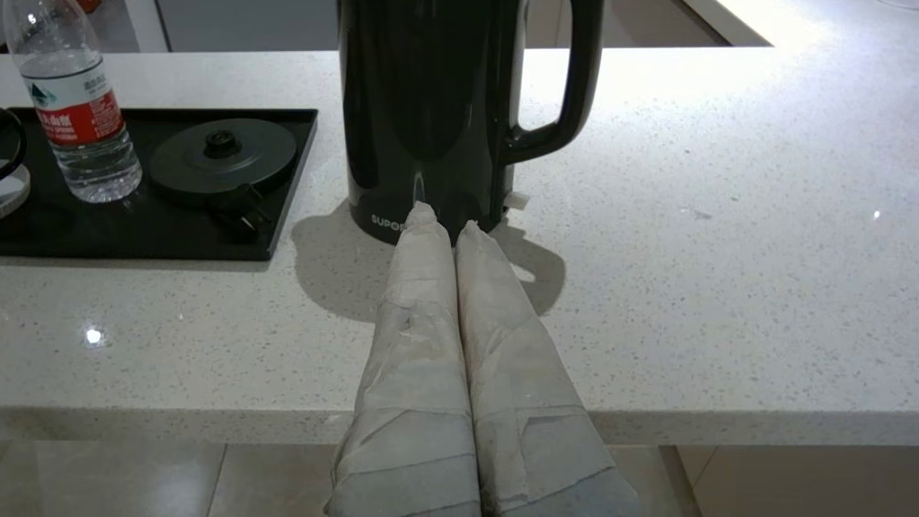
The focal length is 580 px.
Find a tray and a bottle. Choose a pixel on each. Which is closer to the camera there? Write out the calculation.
Tray: at (134, 228), depth ≈ 48.9 cm
Bottle: at (54, 49), depth ≈ 43.0 cm
Compare the depths: 43.0 < 48.9
Answer: bottle
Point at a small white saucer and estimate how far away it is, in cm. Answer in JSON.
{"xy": [14, 186], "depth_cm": 51.7}
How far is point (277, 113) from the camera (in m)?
0.621
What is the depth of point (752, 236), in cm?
46.9
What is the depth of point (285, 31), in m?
1.833
